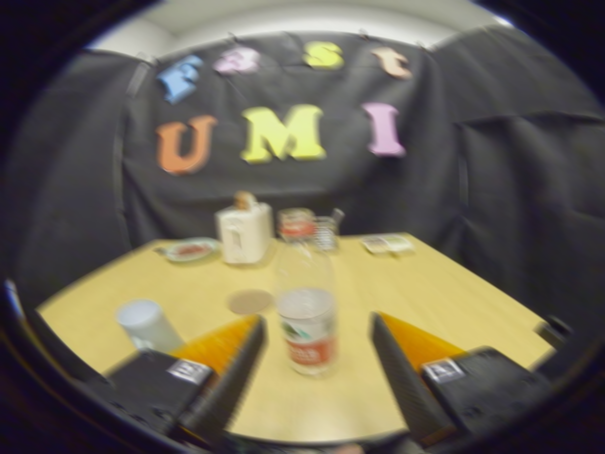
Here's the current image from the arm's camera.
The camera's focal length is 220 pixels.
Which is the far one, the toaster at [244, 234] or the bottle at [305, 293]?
The toaster.

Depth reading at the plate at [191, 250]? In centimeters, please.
I'd estimate 66.2cm.

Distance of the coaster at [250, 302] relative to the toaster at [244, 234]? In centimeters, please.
Just about 21.8cm.

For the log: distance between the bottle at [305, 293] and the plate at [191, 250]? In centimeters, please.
That's roughly 61.2cm.

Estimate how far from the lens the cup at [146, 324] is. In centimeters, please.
Its depth is about 18.4cm.

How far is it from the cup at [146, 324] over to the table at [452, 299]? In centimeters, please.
That's roughly 48.6cm.

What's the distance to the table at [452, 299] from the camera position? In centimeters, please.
Roughly 32.4cm.

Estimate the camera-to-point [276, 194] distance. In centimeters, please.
Estimated at 85.5cm.

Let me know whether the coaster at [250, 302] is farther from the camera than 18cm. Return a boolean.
true

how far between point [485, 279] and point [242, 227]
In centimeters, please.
Roughly 102.2cm.

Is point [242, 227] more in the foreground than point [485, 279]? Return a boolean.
true

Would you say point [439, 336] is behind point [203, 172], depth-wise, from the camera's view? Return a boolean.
false

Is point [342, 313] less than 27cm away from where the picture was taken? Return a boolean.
false

